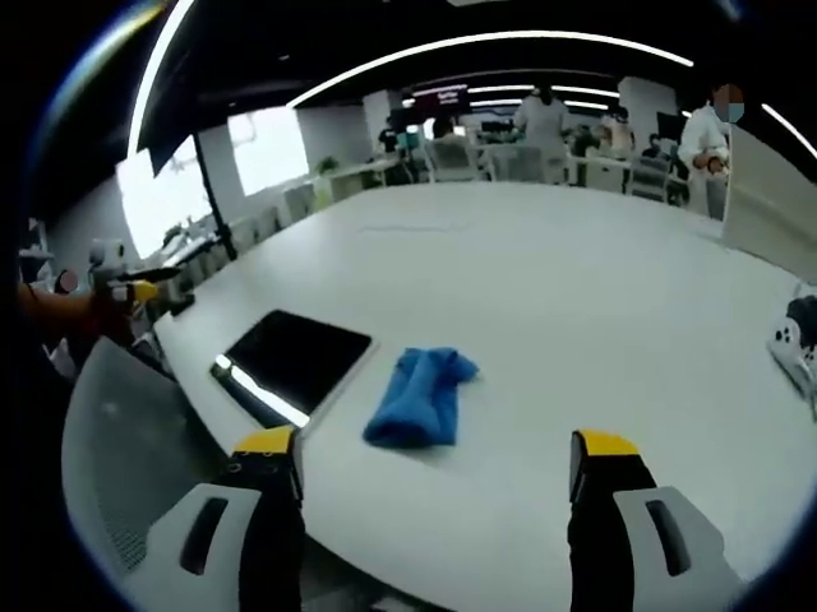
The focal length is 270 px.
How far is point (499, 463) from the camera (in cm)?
17.4
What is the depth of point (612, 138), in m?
2.45
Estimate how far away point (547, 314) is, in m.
0.30
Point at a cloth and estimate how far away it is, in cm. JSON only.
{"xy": [420, 395], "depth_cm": 19.3}
